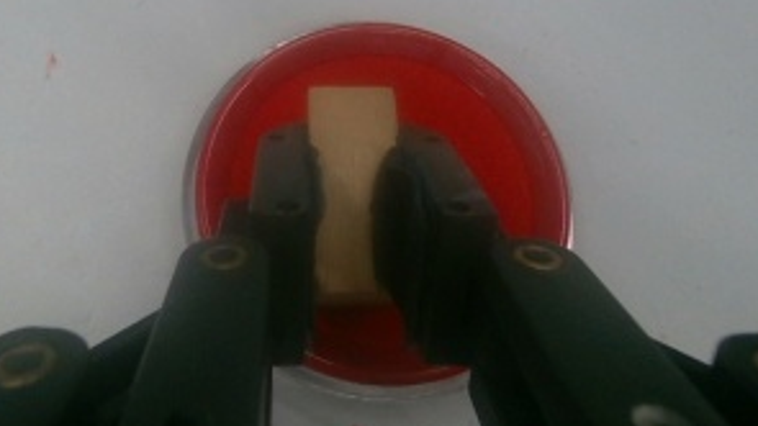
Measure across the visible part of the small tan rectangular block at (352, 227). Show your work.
Physical size ~ 3.7 cm
Edges: (352, 88), (352, 304)
Apparent size = 304 - 88 = 216 px
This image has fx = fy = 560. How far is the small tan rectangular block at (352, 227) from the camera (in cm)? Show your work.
Distance = focal length * physical size / apparent size = 560 * 3.7 / 216 = 9.6 cm
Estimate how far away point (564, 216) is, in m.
0.11
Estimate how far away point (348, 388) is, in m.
0.11
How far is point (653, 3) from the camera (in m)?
0.15
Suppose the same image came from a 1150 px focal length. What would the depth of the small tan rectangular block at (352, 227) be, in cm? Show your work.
Distance = focal length * physical size / apparent size = 1150 * 3.7 / 216 = 19.7 cm
